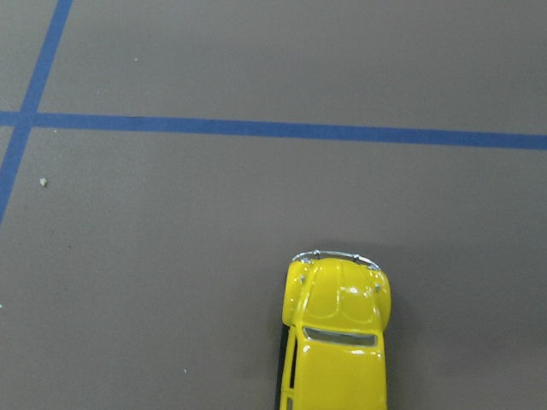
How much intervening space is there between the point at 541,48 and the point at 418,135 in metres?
0.11

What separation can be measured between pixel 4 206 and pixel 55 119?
5.8cm

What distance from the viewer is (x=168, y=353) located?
0.619 feet

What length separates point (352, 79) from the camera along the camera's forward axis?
24.9 cm

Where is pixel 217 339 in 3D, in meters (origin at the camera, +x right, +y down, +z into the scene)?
(-0.027, 0.064, 0.191)

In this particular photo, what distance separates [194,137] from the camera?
9.15 inches

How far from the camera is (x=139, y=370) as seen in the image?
0.19 metres

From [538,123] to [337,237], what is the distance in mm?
145

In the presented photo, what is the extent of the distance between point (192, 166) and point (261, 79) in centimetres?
7.2

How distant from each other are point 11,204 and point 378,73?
8.95 inches

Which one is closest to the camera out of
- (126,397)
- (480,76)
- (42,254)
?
(126,397)

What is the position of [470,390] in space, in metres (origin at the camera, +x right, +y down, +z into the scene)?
(0.092, 0.086, 0.184)

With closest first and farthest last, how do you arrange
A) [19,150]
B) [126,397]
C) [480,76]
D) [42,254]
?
1. [126,397]
2. [42,254]
3. [19,150]
4. [480,76]

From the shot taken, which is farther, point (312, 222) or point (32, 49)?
point (32, 49)

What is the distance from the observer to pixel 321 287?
171 millimetres

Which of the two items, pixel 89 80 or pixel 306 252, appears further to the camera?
pixel 89 80

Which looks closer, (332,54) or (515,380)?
(515,380)

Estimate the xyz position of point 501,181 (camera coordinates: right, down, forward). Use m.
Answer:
(0.129, -0.014, 0.224)

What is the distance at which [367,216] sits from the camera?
8.48 inches

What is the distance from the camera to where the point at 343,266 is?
7.03 inches

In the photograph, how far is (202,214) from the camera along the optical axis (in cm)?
21.5

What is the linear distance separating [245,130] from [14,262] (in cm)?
14.2

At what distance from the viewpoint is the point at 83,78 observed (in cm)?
24.7
